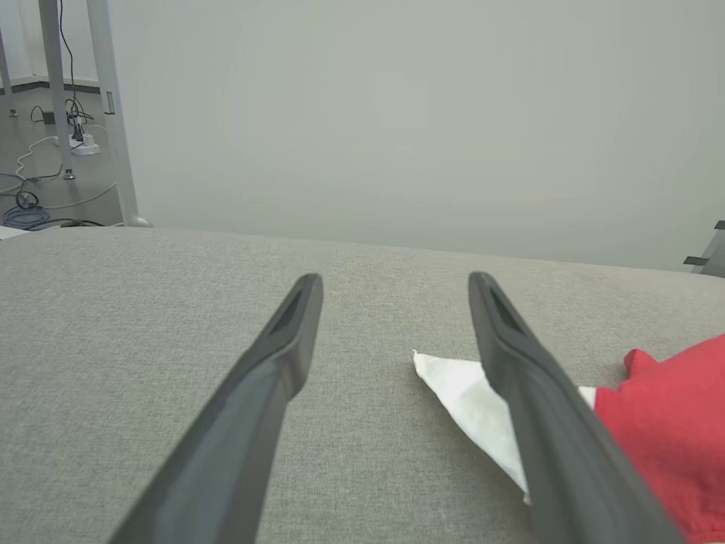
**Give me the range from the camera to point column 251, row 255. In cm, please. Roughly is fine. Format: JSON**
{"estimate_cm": 39}

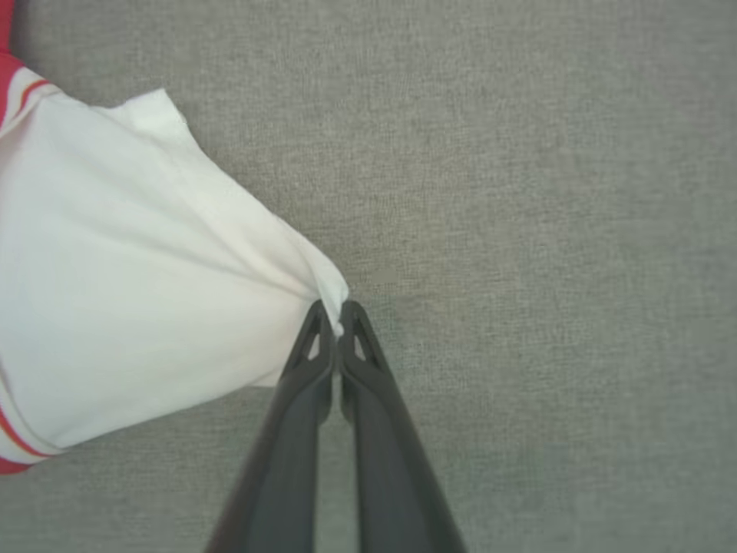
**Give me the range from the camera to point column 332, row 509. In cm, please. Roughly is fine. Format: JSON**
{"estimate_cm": 14}

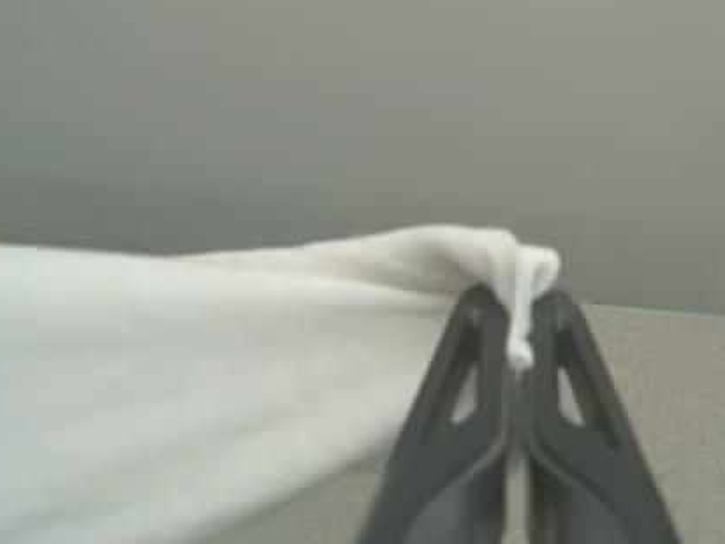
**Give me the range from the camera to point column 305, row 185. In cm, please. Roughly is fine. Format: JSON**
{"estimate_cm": 75}

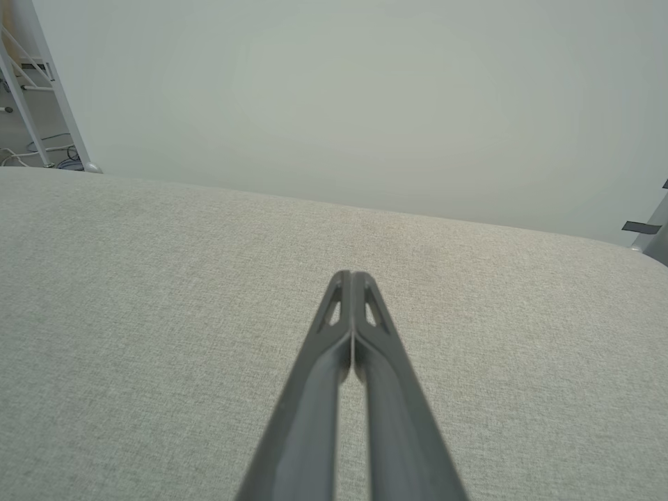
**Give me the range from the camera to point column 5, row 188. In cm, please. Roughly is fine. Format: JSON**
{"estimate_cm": 45}

